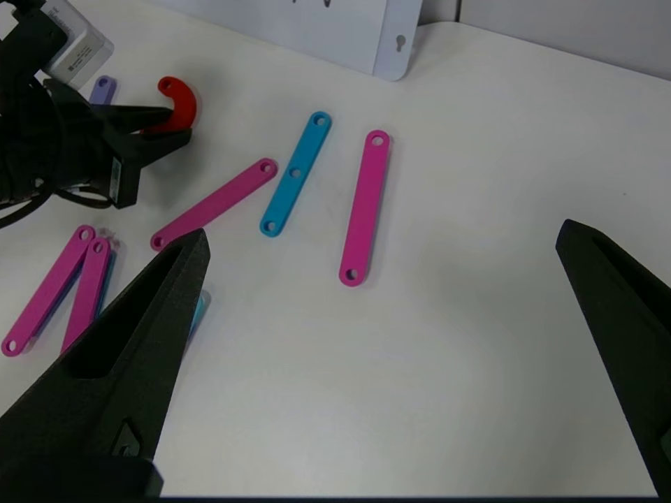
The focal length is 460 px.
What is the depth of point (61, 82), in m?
0.296
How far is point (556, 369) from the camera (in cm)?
32.9
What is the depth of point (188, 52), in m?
0.444
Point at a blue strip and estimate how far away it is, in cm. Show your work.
Pixel: (312, 138)
Edge pixels: (267, 235), (325, 112)
Size in the image = sqrt((325 - 267)**2 + (235 - 112)**2) = 136 px
True size ~ 12.0 cm
Distance from the camera = focal length * true size / size in the image = 460 * 12.0 / 136 = 40.6 cm
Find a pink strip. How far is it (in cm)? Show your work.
Pixel: (374, 163)
Edge pixels: (351, 285), (381, 131)
Size in the image = sqrt((381 - 351)**2 + (285 - 131)**2) = 157 px
True size ~ 13.3 cm
Distance from the camera = focal length * true size / size in the image = 460 * 13.3 / 157 = 39.0 cm
